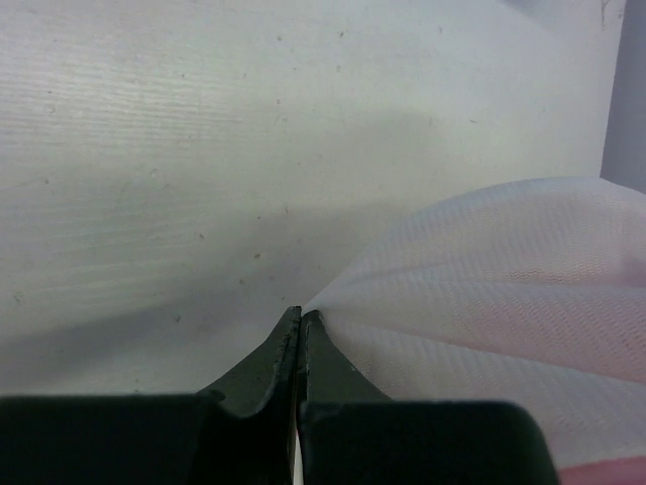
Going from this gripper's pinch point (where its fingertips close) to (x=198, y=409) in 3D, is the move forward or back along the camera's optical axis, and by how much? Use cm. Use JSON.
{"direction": "back", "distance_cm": 11.6}

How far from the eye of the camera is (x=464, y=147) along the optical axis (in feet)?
1.073

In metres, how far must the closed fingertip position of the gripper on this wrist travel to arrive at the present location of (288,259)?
0.077

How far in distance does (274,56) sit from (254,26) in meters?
0.016

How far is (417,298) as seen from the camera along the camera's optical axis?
0.537 feet

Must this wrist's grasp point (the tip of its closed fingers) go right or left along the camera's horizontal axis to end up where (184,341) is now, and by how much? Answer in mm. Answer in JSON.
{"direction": "left", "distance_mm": 61}

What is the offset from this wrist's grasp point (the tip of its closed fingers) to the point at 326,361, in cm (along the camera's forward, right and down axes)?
(-5.7, 0.7, 0.2)

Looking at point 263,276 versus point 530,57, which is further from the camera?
point 530,57

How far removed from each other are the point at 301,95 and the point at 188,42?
0.063 metres

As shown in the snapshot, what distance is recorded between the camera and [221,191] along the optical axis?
0.188 metres

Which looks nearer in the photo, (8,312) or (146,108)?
(8,312)

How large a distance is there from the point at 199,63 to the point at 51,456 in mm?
175

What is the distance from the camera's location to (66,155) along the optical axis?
144mm

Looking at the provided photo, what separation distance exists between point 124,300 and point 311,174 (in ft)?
0.376

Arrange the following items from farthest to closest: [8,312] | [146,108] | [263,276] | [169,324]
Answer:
[263,276], [169,324], [146,108], [8,312]

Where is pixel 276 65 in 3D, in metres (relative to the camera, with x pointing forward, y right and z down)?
(0.197, -0.027, -0.091)

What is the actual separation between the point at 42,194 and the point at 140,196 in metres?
0.034

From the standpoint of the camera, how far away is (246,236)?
20.1cm

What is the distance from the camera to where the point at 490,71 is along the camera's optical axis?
33.6cm

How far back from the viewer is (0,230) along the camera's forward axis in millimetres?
135

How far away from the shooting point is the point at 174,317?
0.596 ft

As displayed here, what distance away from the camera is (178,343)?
18.5cm

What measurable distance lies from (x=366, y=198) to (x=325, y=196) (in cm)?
3.6

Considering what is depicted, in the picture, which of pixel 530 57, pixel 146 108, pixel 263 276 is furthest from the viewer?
pixel 530 57

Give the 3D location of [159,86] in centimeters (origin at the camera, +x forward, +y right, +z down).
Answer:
(16.2, -7.0, -6.6)

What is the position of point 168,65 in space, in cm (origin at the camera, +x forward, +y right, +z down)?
(16.3, -6.7, -7.5)

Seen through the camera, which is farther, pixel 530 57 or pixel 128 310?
pixel 530 57
